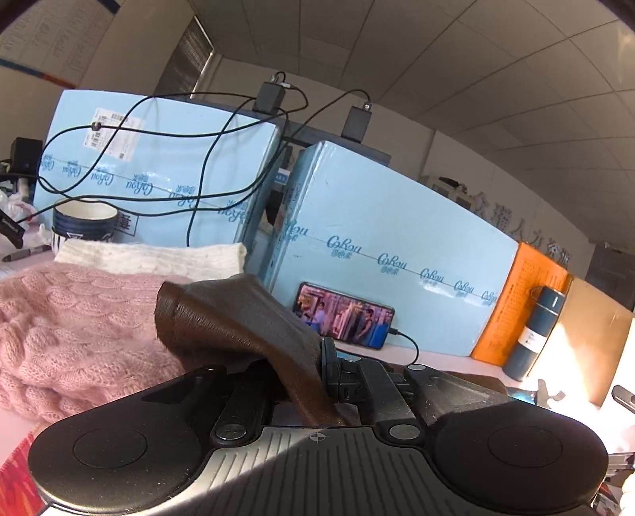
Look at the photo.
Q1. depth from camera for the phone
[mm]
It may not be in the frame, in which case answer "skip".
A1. 444 millimetres.

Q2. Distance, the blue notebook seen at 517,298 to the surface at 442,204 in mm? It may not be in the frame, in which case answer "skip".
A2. skip

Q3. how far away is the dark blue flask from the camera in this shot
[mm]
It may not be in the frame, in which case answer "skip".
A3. 506 millimetres.

